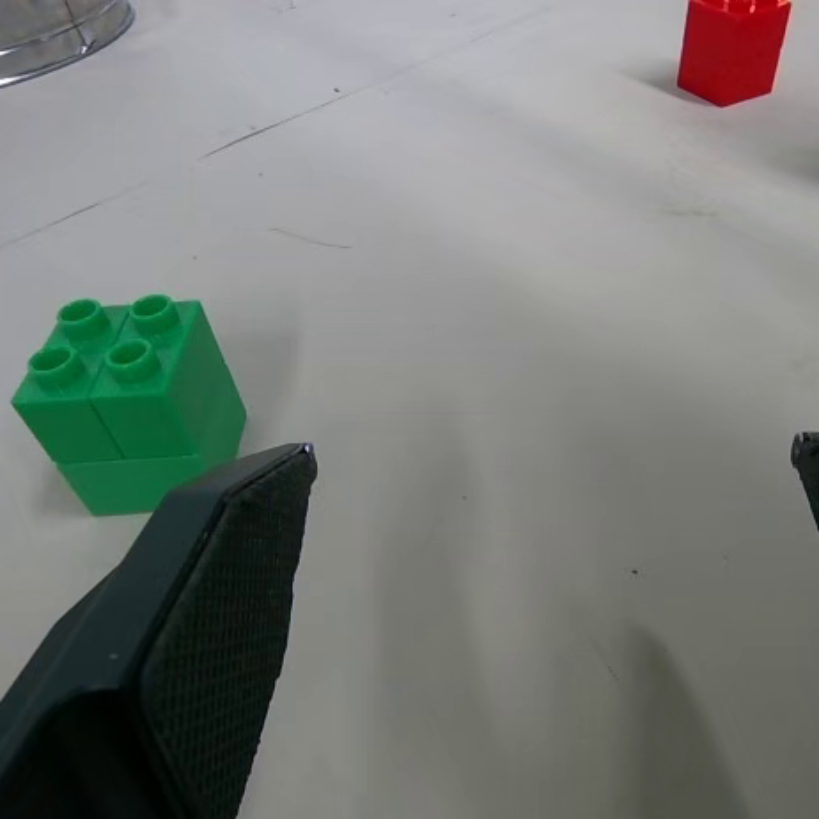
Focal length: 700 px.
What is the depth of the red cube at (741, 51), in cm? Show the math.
Actual size ≈ 3.9 cm
Opposite edges: (683, 44), (778, 57)
Size in the image = √((778 − 683)² + (57 − 44)²) = 96 px
Distance = focal length × actual size ÷ size in the image = 700 × 3.9 ÷ 96 = 28.4 cm
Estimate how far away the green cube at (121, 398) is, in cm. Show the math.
Actual size ≈ 4.2 cm
Opposite edges: (42, 450), (215, 338)
Size in the image = √((215 − 42)² + (450 − 338)²) = 206 px
Distance = focal length × actual size ÷ size in the image = 700 × 4.2 ÷ 206 = 14.3 cm
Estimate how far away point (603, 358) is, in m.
0.186
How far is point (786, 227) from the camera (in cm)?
22.6
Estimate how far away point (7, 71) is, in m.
0.339
